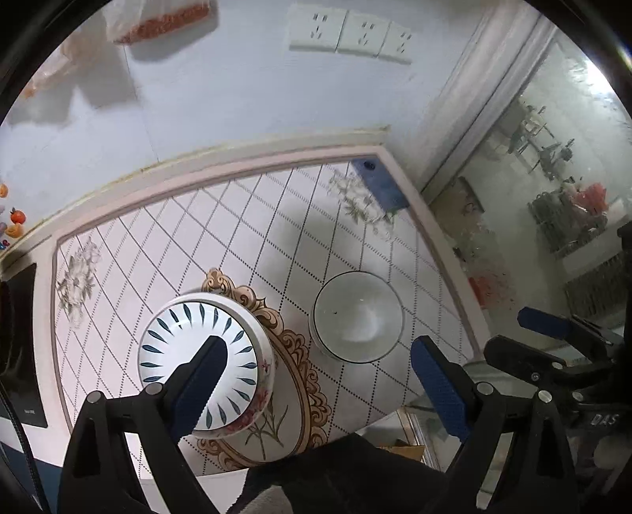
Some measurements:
estimated depth of point [435, 131] = 44.9 centimetres
depth to point [296, 187] = 47.8 centimetres
depth reading for point [147, 144] = 35.0 centimetres
distant one of point [277, 433], point [471, 399] = point [277, 433]
point [357, 379]–point [435, 131] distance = 54.4 centimetres
